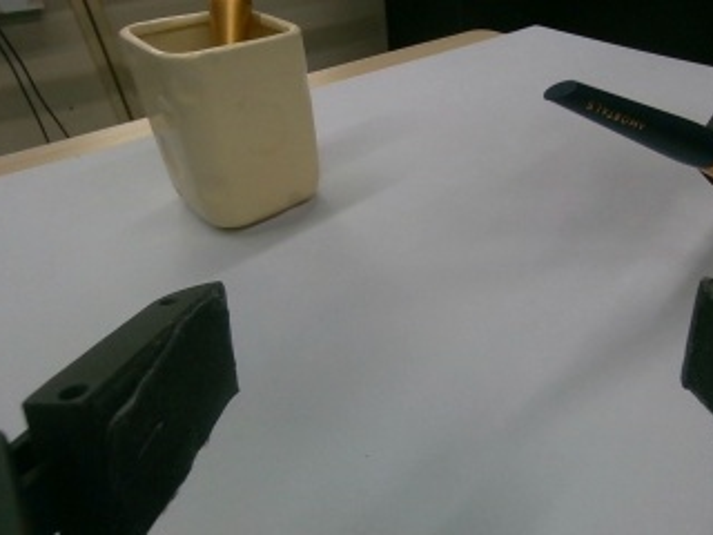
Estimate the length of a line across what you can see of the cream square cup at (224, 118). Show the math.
Actual span ≈ 9.5 cm
Opposite edges: (152, 130), (311, 104)
Span in pixels = √((311 - 152)² + (130 - 104)²) = 161 px
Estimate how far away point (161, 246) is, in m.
0.30
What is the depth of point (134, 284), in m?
0.27
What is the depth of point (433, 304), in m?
0.26
